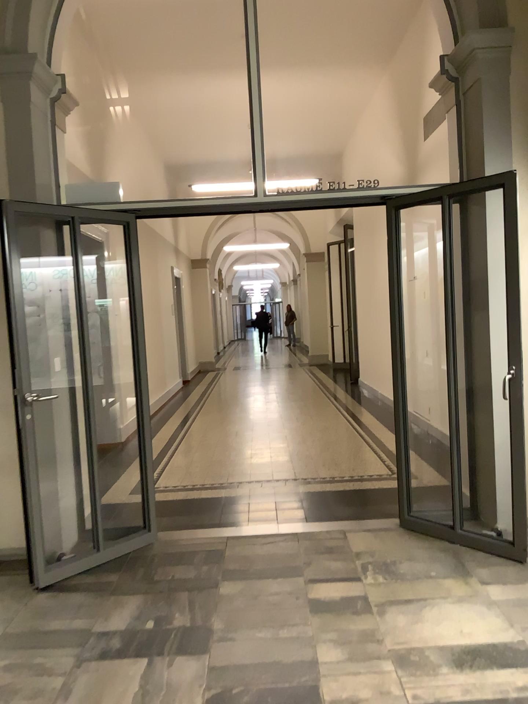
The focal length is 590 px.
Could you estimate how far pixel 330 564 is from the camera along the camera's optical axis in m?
3.31

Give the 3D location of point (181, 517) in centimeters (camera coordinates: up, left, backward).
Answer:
(-120, 60, -420)

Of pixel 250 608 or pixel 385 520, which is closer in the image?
pixel 250 608

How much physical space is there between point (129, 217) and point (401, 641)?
9.21 ft

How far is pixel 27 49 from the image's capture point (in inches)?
140

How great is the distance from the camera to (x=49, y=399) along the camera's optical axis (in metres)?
3.64

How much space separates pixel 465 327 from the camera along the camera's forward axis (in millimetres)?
3590

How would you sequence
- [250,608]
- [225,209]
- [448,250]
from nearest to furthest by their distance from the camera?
[250,608] → [448,250] → [225,209]

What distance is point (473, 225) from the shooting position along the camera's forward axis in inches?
138

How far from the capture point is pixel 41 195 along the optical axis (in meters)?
3.62

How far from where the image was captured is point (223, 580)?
10.4 ft

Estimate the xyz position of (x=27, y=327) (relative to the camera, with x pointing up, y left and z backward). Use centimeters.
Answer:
(13, 135, -335)

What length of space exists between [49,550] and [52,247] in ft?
6.06

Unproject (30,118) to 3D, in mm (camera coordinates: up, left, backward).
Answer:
(1403, 1422, -3559)

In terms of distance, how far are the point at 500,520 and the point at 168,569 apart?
6.65ft

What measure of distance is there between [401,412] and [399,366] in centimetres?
30

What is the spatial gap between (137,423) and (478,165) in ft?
8.78

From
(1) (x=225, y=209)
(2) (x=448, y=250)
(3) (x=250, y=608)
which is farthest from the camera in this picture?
(1) (x=225, y=209)

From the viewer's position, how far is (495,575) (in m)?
3.08

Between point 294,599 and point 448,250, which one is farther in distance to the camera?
point 448,250

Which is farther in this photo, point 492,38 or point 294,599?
point 492,38

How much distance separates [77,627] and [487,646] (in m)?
1.86

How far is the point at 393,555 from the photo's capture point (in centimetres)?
337
